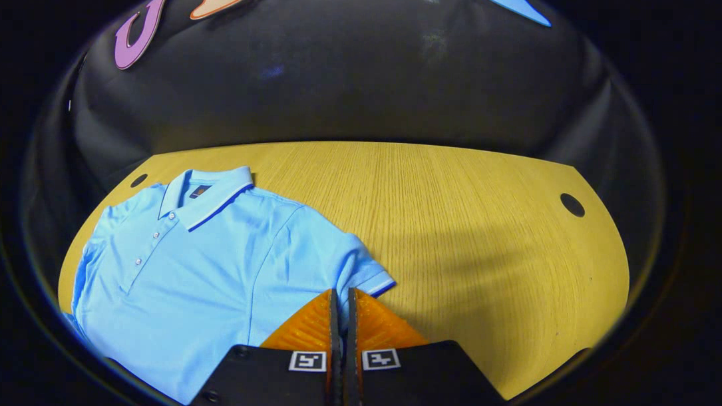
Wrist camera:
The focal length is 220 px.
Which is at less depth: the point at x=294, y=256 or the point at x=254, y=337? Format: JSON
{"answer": "point at x=254, y=337"}
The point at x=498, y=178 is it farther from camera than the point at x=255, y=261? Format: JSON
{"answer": true}
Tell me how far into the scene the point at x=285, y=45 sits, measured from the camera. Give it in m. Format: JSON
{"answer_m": 0.219}
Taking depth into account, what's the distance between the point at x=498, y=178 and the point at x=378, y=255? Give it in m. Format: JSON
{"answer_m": 0.209}
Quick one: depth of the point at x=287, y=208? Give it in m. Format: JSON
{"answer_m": 0.221}
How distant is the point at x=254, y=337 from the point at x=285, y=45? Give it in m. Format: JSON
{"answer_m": 0.401}
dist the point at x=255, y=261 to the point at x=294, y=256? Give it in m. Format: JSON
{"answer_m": 0.042}
